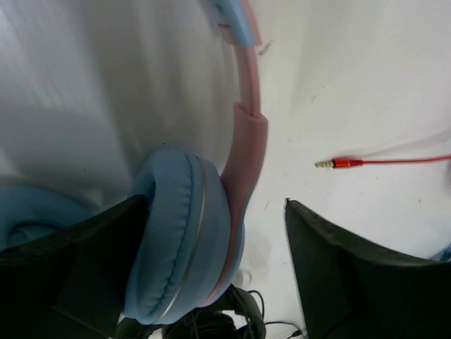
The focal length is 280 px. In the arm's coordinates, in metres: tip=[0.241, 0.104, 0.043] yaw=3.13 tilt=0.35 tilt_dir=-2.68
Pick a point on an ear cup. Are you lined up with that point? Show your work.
Ear cup: pixel (180, 258)
Spot straight below the gripper: (214, 203)
Error right in the picture: about -0.024 m
Error up in the picture: about 0.009 m (measured parallel to the ground, though from here the point appears below the landing spot)
Picture right, in the arm's axes = (cos(yaw), sin(yaw)) = (cos(3.13), sin(3.13)) = (-1.000, 0.012)
Picture up, in the arm's axes = (-sin(yaw), cos(yaw)) = (-0.012, -1.000)
Move = error right * picture right + error up * picture up = -0.024 * (-1.000, 0.012) + 0.009 * (-0.012, -1.000) = (0.024, -0.009) m
Target = tip + move = (0.241, 0.104) + (0.024, -0.009) = (0.265, 0.095) m
Distance to move = sqrt(0.024^2 + (-0.009)^2) = 0.026 m
Lined up (within 0.02 m)? 0.026 >= 0.02, so no
